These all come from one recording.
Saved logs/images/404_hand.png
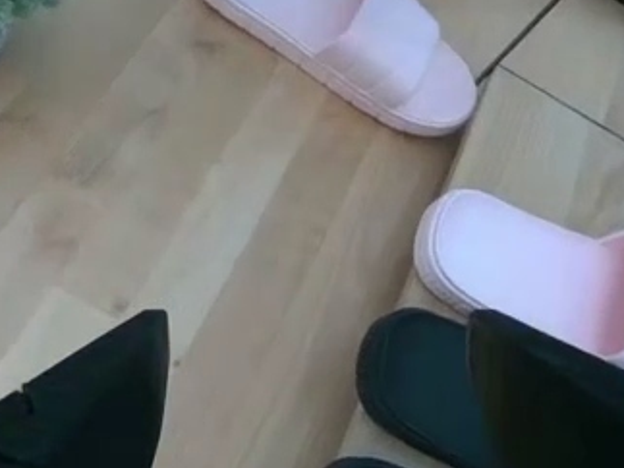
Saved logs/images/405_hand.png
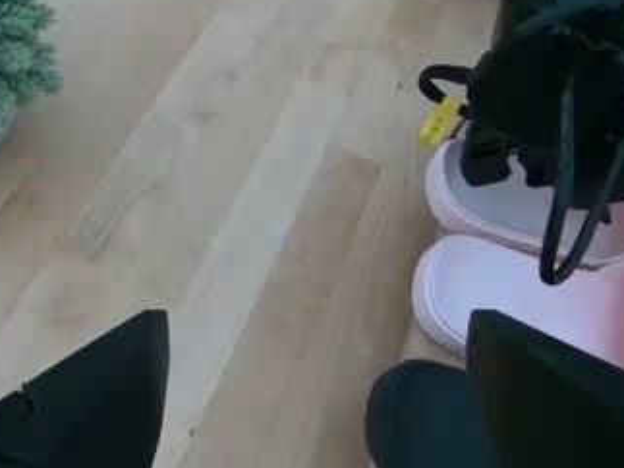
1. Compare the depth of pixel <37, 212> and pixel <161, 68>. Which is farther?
Pixel <161, 68>.
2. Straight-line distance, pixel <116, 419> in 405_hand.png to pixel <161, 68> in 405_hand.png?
About 47.5 cm.
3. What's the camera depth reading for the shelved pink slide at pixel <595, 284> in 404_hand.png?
About 42.3 cm.
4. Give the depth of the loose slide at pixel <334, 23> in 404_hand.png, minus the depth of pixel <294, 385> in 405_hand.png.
6.6 cm.
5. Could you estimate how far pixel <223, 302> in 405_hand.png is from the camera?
About 43.9 cm.
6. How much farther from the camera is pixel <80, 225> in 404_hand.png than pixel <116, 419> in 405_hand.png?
32.5 cm.
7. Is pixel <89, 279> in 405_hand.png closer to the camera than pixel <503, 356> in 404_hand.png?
No.
